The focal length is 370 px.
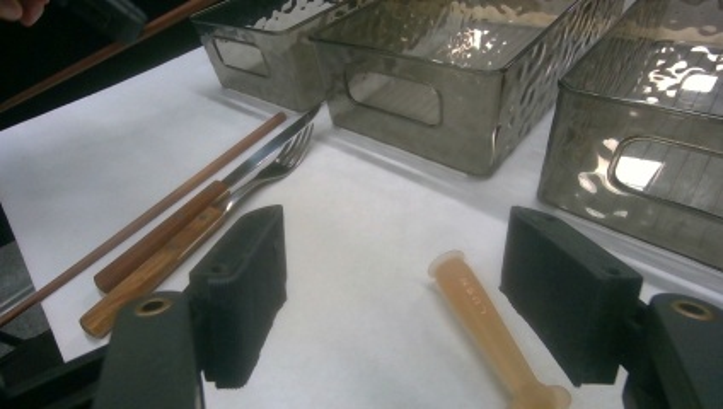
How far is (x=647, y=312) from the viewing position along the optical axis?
67 millimetres

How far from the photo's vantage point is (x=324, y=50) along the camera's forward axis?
27.0 centimetres

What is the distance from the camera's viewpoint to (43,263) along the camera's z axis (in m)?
0.26

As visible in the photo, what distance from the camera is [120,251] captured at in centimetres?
25.4

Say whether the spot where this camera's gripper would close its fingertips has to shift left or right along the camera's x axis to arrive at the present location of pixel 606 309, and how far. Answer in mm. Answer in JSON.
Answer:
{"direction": "right", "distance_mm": 38}

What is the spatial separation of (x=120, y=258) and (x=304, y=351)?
0.14 m

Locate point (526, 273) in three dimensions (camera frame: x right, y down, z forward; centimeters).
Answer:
(4.2, 1.7, 9.3)

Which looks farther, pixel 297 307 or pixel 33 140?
pixel 33 140

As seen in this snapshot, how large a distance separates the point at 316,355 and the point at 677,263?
7.33 inches

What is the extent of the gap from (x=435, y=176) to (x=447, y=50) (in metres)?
0.20

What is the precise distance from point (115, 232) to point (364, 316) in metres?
0.20

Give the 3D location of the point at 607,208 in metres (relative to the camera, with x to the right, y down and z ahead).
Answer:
(0.131, 0.002, 0.196)

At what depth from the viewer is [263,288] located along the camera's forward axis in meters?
0.08

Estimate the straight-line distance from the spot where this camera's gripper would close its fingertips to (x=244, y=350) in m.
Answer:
0.06

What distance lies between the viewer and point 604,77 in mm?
237

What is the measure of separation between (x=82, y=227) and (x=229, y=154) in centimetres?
12.2

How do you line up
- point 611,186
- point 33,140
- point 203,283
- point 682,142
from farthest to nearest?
point 33,140
point 611,186
point 682,142
point 203,283

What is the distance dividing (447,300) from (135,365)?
161 millimetres

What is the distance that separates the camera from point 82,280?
0.787ft

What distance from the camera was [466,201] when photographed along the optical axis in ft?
0.78

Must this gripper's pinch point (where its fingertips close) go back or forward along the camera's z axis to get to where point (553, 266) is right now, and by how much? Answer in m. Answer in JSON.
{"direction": "back", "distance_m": 0.030}

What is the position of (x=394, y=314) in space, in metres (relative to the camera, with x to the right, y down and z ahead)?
(0.017, 0.056, 0.190)

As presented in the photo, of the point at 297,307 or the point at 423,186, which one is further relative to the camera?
the point at 423,186

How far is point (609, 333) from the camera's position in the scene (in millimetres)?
72

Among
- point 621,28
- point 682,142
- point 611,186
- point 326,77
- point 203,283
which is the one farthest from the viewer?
point 326,77

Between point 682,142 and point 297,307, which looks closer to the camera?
point 682,142

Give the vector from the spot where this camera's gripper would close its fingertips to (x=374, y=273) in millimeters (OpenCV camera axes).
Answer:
(-1, 32, 97)
